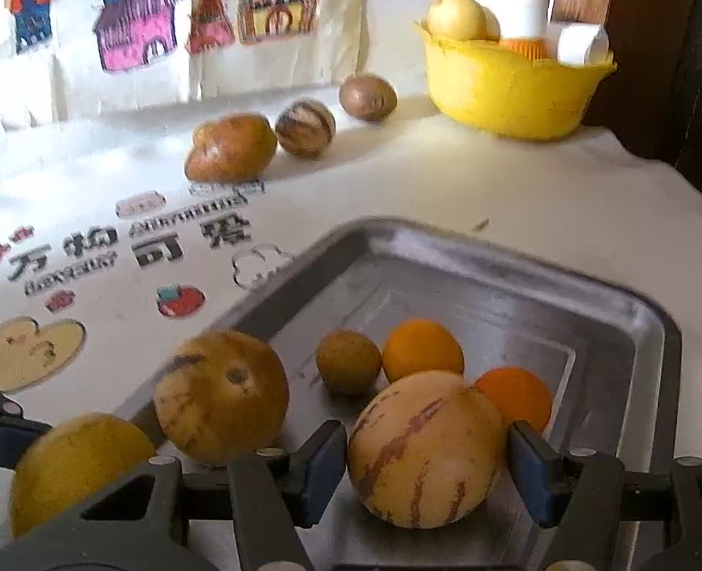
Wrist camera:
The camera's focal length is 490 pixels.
Input: quick q: the striped cream melon at pixel (425, 449) under 200 mm from the cam? Answer yes or no.
Output: yes
Input: Along the viewing direction, how far away is the rectangular steel tray at pixel (653, 334) (mm)?
Output: 219 mm
Input: farther from camera: the spot at (507, 392) or the spot at (612, 256)?
Output: the spot at (612, 256)
Input: For the log: distance between the spot at (671, 497) and the striped cream melon at pixel (425, 449) (mm)?
Output: 75 mm
Input: Please estimate how far the spot at (507, 392) lies from the rectangular steel tray at pixel (653, 334). Answer in mm.
Output: 108 mm
